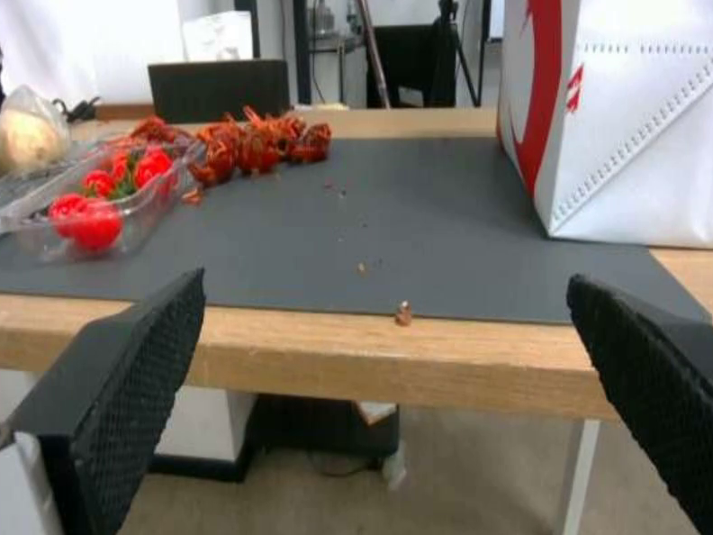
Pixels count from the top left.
Checking point (x=96, y=476) against the small plastic-wrapped wad at (x=22, y=137), the farther from the camera turns out to be the small plastic-wrapped wad at (x=22, y=137).
Of point (x=126, y=158) and point (x=163, y=38), the camera is closer to point (x=126, y=158).
Of the pair point (x=580, y=284) and point (x=268, y=516), the one farther out is point (x=268, y=516).
Point (x=155, y=227) sits 0.365 m from the camera.
The vector from the small plastic-wrapped wad at (x=22, y=137) to point (x=155, y=227) has a length of 0.264 m.
Point (x=137, y=264) lies at roughly 0.317 m from the camera.
The Euclidean distance from point (x=268, y=516) to point (x=137, y=264) measures 0.948 m.
